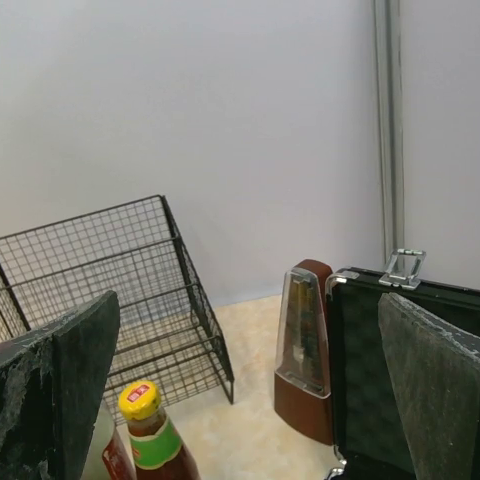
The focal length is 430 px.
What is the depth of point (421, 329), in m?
0.112
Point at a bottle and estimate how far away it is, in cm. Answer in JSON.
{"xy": [163, 457], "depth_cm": 34.9}
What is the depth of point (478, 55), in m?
0.454
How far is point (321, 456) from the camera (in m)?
0.480
